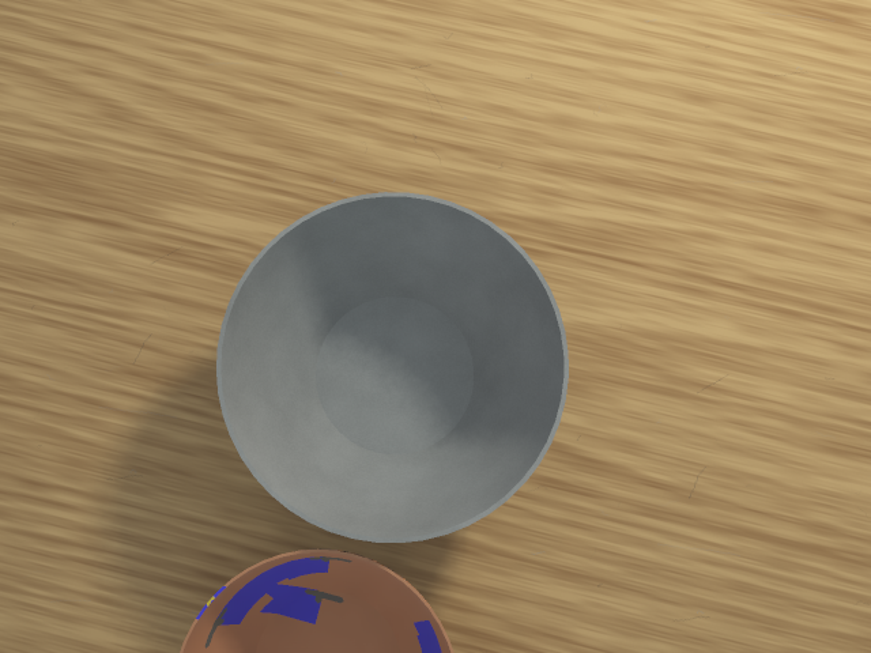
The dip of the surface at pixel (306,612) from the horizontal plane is 0°.
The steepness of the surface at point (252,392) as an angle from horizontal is 62°.
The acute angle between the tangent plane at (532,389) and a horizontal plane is 62°.
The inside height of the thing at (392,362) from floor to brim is 0.050 m.
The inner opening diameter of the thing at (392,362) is 0.122 m.
